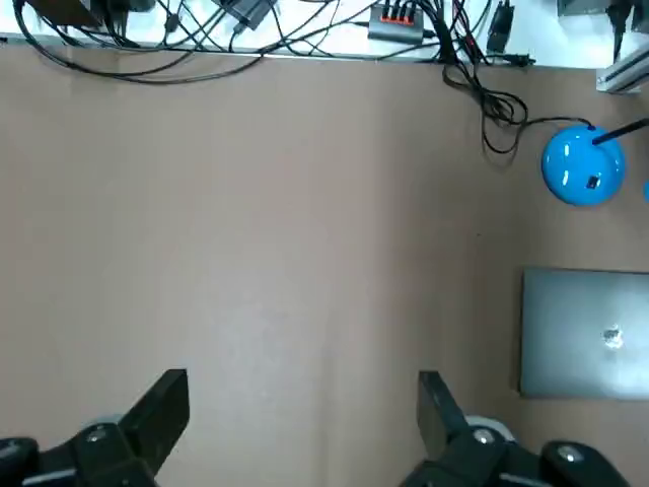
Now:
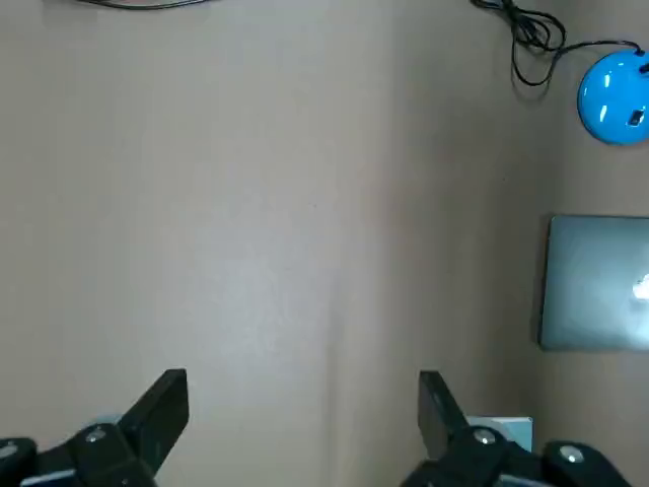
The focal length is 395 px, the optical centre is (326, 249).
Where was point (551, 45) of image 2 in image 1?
[515, 119]
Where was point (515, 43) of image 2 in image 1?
[484, 116]
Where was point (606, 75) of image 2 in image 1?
[566, 145]
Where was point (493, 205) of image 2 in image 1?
[470, 258]
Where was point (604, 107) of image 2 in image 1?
[566, 172]
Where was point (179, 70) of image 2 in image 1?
[187, 135]
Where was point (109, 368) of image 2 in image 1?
[102, 412]
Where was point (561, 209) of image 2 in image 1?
[533, 263]
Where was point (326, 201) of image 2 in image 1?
[316, 253]
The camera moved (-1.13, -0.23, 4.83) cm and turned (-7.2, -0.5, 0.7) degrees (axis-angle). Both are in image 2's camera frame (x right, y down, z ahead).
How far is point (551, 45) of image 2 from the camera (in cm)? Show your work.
Match in image 1: (515, 119)
Lens distortion: small
Without the rotation = (515, 119) rotated by (7.2, 0.5, -0.7) degrees = (527, 58)
Disparity in x = 527 − 551 = -24 px
Pixels from centre = 527 − 326 = 201 px
Depth = (focal length × move right − pixels from centre × move ahead) / disparity = (395 × (-1.13) − 201 × 4.83) / (-24) = (-446.35 − 970.83) / (-24) = -1417.18 / (-24) = 59.0 cm
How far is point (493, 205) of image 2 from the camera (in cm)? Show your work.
Match in image 1: (470, 258)
Lens distortion: small
Without the rotation = (470, 258) rotated by (7.2, 0.5, -0.7) degrees = (474, 206)
Disparity in x = 474 − 493 = -19 px
Pixels from centre = 474 − 326 = 148 px
Depth = (focal length × move right − pixels from centre × move ahead) / disparity = (395 × (-1.13) − 148 × 4.83) / (-19) = (-446.35 − 714.84) / (-19) = -1161.19 / (-19) = 61.1 cm
